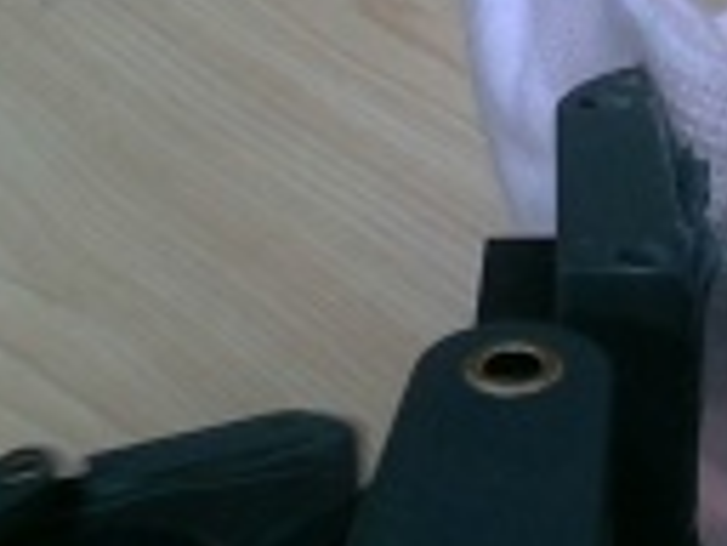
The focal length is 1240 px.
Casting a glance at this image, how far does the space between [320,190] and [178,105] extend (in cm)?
5.2

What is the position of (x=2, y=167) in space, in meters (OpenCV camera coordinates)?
(-0.083, -0.026, 0.313)

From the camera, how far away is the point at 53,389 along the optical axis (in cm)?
27.3

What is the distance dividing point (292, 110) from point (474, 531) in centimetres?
22.1

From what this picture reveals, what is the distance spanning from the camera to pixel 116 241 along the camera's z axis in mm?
283

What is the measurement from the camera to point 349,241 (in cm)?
25.2

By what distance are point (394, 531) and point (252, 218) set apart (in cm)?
20.8

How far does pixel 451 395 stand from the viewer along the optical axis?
0.070 metres

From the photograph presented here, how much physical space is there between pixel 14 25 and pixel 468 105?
14.4 cm

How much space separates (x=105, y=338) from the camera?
27.2cm

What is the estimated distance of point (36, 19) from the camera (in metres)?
0.335

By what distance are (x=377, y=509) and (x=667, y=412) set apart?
0.91 inches

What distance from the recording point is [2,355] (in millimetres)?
284

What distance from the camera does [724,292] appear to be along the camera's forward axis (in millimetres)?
87

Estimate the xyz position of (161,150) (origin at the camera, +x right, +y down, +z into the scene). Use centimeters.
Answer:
(-4.4, -2.8, 28.9)

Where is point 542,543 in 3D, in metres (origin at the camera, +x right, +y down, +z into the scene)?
(0.009, 0.013, 0.059)

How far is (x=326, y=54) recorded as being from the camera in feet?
0.915

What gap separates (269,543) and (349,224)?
0.620 feet
